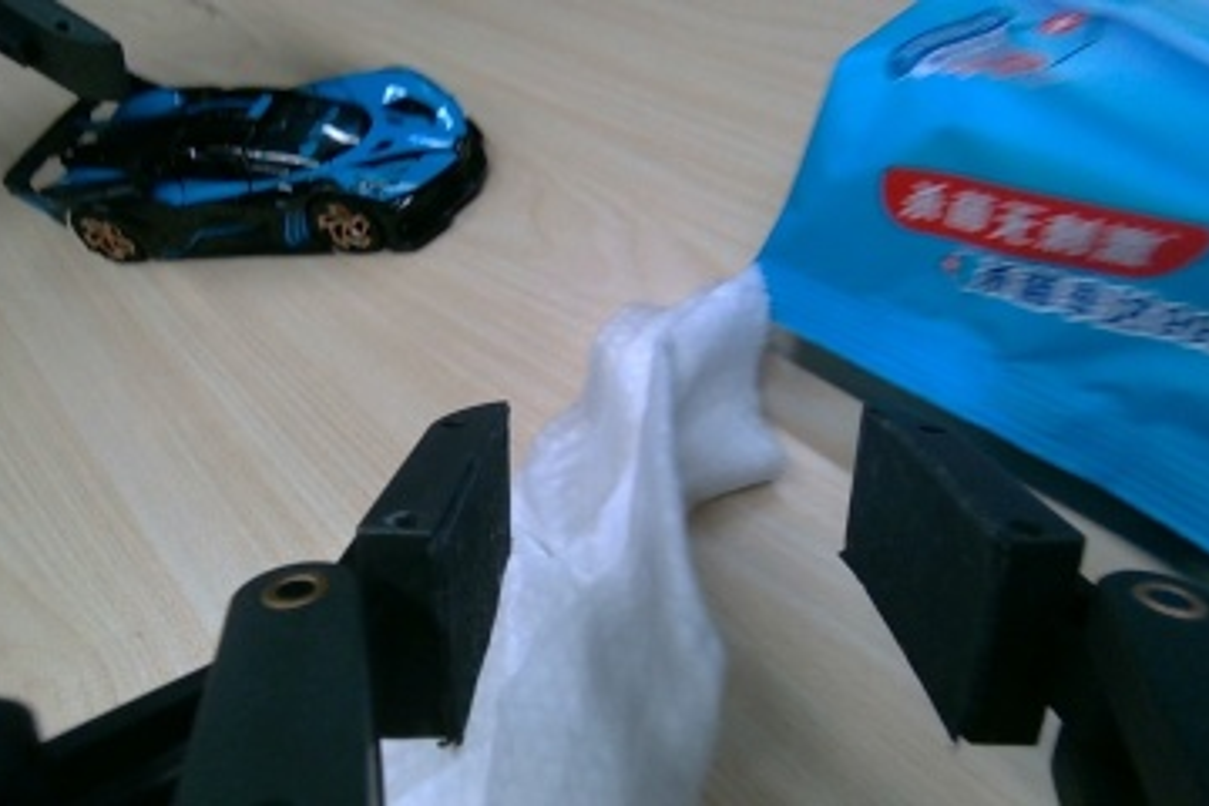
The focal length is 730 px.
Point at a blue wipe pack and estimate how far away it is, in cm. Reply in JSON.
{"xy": [1042, 246], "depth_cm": 11.8}
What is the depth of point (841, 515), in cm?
14.7
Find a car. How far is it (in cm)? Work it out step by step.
Pixel: (327, 166)
Edge pixels: (4, 180), (484, 153)
Apparent span = sqrt((484 - 4)**2 + (180 - 153)**2) = 481 px
Physical span ~ 15.3 cm
Depth = focal length * physical span / apparent span = 730 * 15.3 / 481 = 23.2 cm
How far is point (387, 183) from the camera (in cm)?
21.6
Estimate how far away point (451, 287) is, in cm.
21.1
